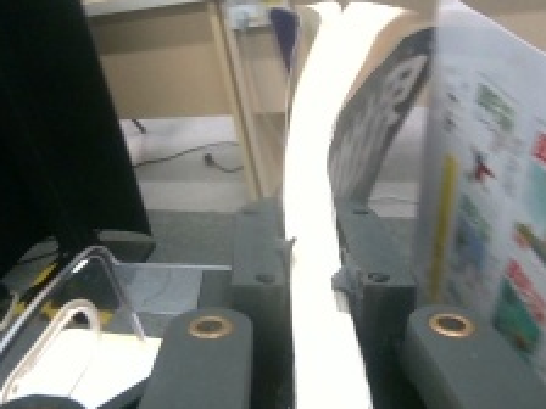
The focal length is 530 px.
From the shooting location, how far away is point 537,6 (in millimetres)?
1229

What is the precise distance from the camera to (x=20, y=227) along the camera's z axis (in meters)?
1.459

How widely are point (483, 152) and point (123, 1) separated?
153.2cm

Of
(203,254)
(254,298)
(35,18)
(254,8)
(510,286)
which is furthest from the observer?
(203,254)

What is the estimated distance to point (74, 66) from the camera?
1.210 meters

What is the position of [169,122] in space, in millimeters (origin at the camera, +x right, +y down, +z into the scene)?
(-482, -379, 2447)

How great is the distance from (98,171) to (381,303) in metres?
1.380

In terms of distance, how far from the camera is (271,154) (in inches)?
67.70

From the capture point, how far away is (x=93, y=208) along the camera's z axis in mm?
1440

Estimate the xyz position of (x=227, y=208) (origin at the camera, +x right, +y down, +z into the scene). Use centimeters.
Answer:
(-15.2, 1.2, 177.5)

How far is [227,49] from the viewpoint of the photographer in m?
1.481

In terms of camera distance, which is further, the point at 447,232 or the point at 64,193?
the point at 64,193

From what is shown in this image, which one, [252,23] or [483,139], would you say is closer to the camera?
[483,139]

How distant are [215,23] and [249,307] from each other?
1.462 m

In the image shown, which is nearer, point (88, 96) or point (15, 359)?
point (15, 359)

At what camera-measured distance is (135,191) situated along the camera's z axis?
140.4 centimetres

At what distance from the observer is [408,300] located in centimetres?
7.9

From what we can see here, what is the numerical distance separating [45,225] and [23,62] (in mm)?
521

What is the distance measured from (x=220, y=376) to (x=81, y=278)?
256mm

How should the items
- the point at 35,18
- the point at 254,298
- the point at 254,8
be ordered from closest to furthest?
the point at 254,298
the point at 35,18
the point at 254,8

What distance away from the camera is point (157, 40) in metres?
1.544

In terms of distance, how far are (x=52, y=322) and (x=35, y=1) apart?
1.071 m

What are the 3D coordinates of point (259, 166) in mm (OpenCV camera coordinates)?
(-44, -120, 1693)
